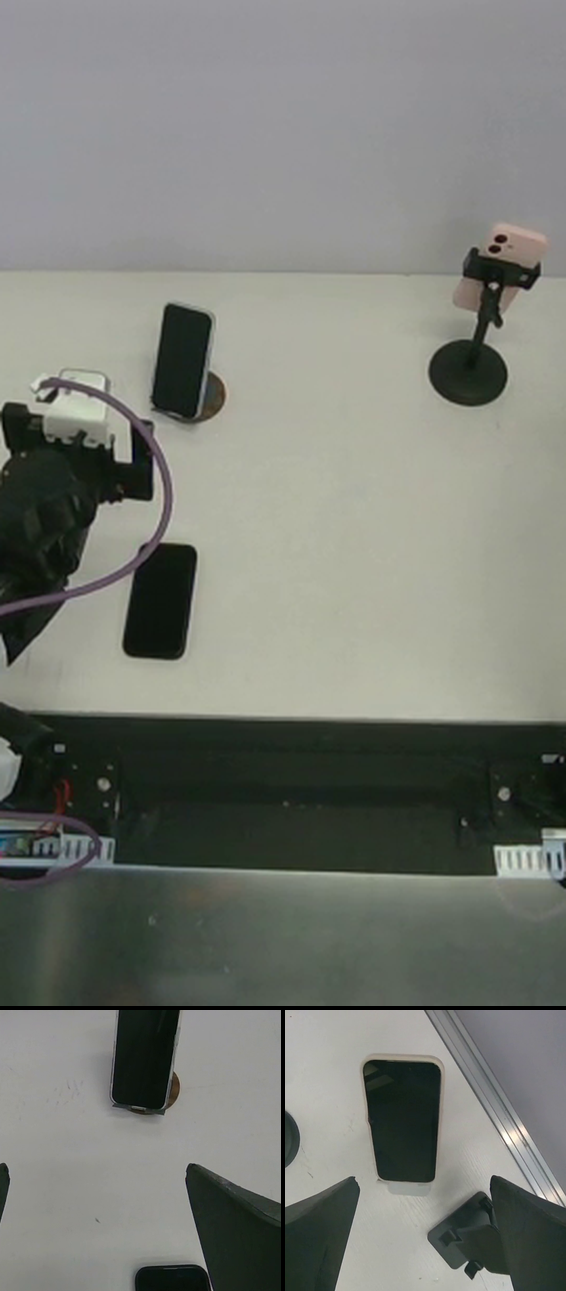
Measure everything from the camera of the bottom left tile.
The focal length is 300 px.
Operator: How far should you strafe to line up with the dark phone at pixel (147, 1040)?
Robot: Right by 0.057 m
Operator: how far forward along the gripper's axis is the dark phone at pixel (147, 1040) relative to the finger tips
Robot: 0.229 m
